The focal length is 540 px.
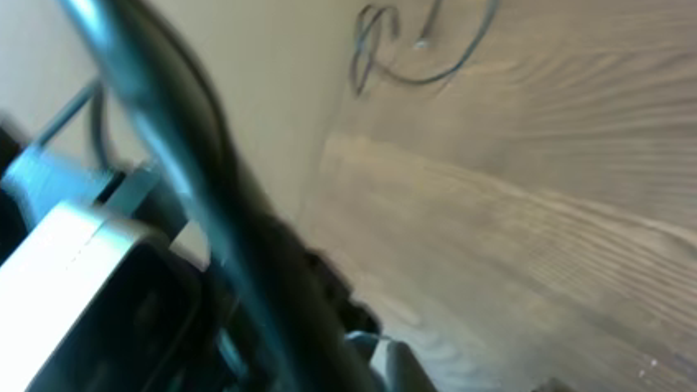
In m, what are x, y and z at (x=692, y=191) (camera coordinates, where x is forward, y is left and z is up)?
(0.333, -0.220, 0.003)

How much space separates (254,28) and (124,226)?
0.828 m

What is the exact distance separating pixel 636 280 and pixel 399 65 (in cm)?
50.3

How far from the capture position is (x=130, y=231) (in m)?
0.115

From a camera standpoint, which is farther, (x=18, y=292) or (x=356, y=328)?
(x=356, y=328)

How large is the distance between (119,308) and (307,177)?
2.792ft

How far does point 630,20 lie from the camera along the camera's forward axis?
41.5 cm

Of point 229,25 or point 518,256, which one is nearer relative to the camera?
point 518,256

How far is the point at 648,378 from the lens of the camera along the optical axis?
0.329 m

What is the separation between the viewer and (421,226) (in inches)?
23.83

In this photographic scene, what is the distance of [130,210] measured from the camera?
0.120 metres

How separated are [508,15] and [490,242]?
0.832ft

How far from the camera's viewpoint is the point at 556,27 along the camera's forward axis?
0.493 m

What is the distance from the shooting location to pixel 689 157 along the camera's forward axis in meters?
0.341

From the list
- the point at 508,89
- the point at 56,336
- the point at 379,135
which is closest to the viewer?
the point at 56,336

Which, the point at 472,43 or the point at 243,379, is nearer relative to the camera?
the point at 243,379

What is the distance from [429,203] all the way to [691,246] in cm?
30.2

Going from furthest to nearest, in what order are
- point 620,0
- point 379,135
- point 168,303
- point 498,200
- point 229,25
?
point 229,25
point 379,135
point 498,200
point 620,0
point 168,303

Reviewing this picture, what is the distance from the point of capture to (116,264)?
0.363ft

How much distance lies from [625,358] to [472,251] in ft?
0.610

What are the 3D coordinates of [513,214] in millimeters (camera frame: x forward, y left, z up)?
(474, -147, -17)

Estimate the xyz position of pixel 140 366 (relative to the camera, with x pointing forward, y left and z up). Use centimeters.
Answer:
(13.4, 5.1, -4.1)

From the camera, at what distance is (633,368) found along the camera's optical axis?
0.339 metres
